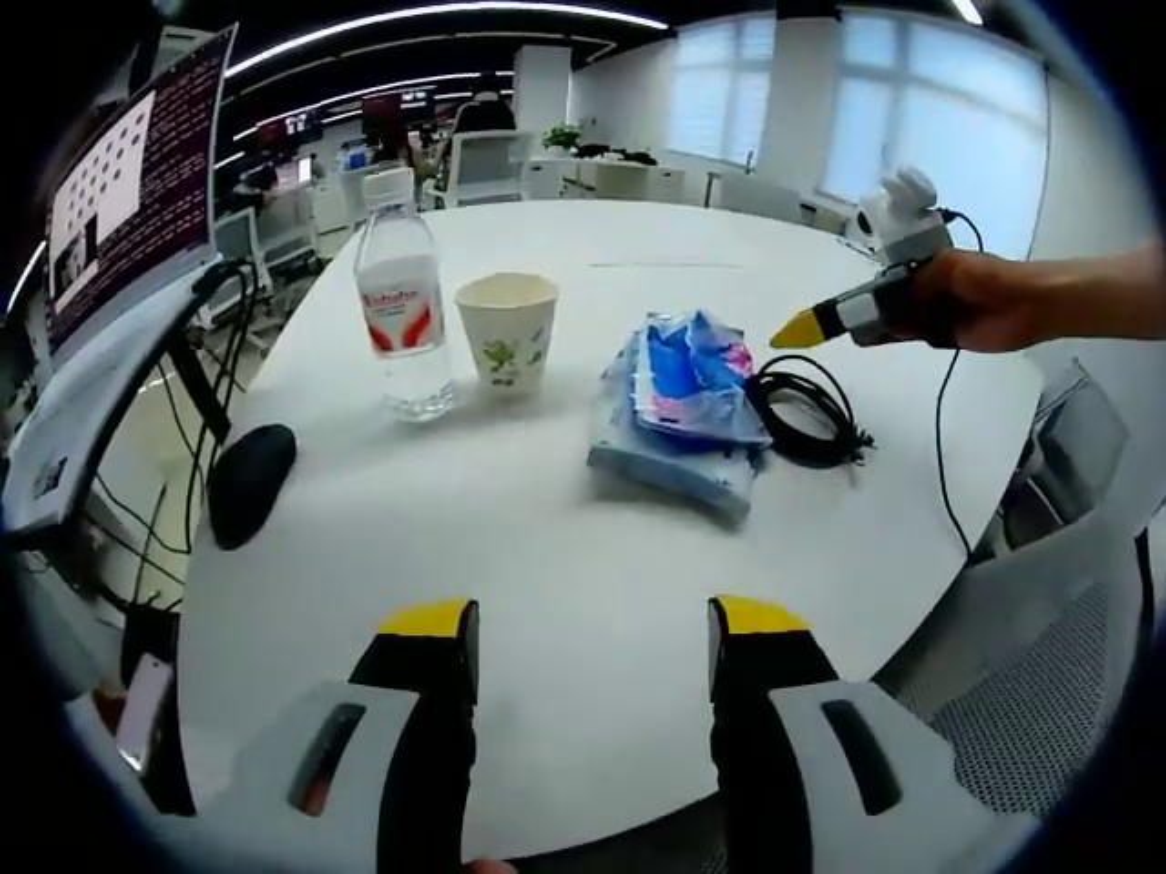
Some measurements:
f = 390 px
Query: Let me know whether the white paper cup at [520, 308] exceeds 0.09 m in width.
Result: No
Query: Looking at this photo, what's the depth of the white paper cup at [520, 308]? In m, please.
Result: 0.233 m
